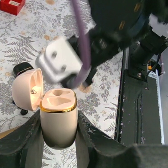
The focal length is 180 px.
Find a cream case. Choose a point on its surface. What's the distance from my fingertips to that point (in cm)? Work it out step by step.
Where the fingertips would meet: at (59, 114), depth ≈ 14.9 cm
Cream case: at (57, 123), depth ≈ 9.9 cm
Forward = object depth - fingertip depth = 9.9 - 14.9 = -5.0 cm
Right of the fingertips ≈ 0.0 cm
Down from the fingertips ≈ -0.1 cm
Total distance = sqrt(forward^2 + right^2 + down^2) = sqrt((-5.0)^2 + 0.0^2 + (-0.1)^2) = 5.0 cm
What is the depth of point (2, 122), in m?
0.411
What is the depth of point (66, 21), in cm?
70.2
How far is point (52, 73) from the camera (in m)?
0.216
